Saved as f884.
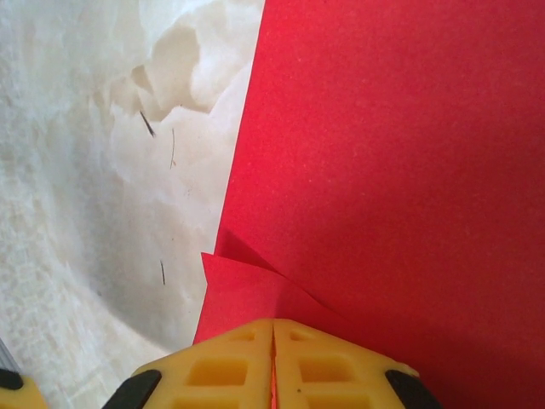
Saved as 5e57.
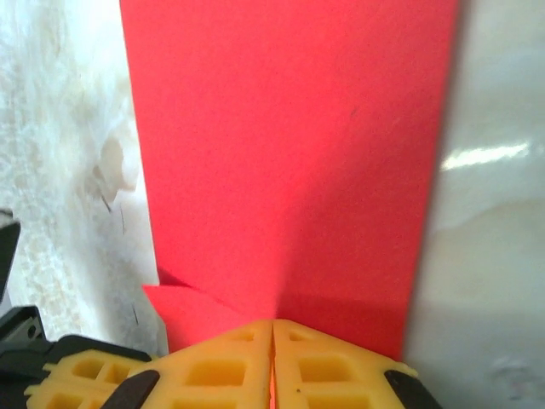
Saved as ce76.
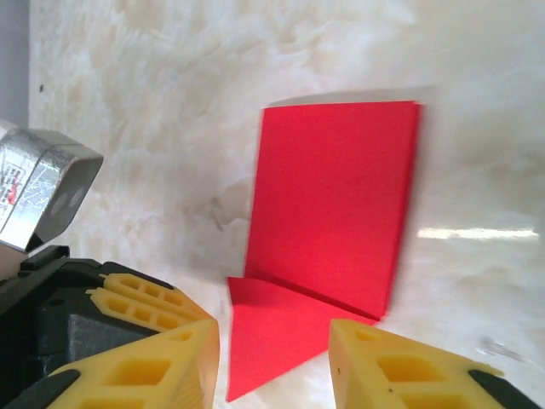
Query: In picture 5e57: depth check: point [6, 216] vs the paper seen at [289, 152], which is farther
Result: Point [6, 216].
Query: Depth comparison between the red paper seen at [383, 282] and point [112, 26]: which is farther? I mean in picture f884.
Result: Point [112, 26].
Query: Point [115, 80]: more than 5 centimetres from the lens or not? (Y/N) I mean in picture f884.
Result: Y.
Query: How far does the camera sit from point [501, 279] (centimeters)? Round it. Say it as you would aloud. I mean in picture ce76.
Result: Thirteen centimetres.
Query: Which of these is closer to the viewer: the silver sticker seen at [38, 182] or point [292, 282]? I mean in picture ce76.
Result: The silver sticker seen at [38, 182].
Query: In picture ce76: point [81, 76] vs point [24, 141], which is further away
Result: Point [81, 76].
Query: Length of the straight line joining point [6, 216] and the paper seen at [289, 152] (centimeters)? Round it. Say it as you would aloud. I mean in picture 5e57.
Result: Ten centimetres.
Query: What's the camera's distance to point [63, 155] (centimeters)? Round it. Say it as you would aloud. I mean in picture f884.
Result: Eighteen centimetres.
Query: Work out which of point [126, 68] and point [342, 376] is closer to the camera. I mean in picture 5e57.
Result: Point [342, 376].
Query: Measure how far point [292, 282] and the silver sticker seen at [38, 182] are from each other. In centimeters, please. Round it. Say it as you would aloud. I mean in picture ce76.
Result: Thirteen centimetres.
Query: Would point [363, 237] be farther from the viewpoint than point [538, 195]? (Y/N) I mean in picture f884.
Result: Y.
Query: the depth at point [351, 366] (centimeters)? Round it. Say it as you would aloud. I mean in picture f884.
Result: Seven centimetres.
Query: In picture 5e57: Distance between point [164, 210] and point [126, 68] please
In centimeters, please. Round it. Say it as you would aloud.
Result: Six centimetres.
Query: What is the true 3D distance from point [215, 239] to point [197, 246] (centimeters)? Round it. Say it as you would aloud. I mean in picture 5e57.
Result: One centimetre.
